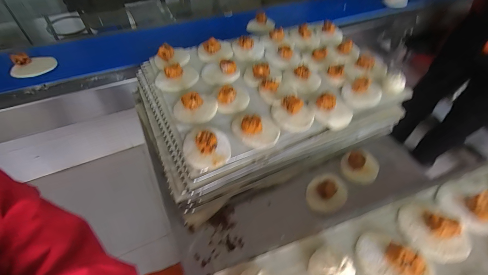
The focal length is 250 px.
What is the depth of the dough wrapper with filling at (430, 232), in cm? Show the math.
Edges: (398, 211), (469, 255)
Actual span ≈ 12.7 cm
Apparent span = √((469 − 398)² + (255 − 211)²) = 84 px
Depth = focal length × actual span / apparent span = 250 × 12.7 / 84 = 37.8 cm
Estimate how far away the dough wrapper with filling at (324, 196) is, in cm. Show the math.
Edges: (305, 193), (347, 193)
Actual span ≈ 9.4 cm
Apparent span = 347 − 305 = 42 px
Depth = focal length × actual span / apparent span = 250 × 9.4 / 42 = 56.0 cm
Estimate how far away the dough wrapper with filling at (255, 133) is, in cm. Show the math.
Edges: (232, 131), (280, 131)
Actual span ≈ 10.2 cm
Apparent span = 280 − 232 = 48 px
Depth = focal length × actual span / apparent span = 250 × 10.2 / 48 = 53.1 cm
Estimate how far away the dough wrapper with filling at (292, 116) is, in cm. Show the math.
Edges: (281, 99), (308, 129)
Actual span ≈ 9.0 cm
Apparent span = √((308 − 281)² + (129 − 99)²) = 40 px
Depth = focal length × actual span / apparent span = 250 × 9.0 / 40 = 56.2 cm
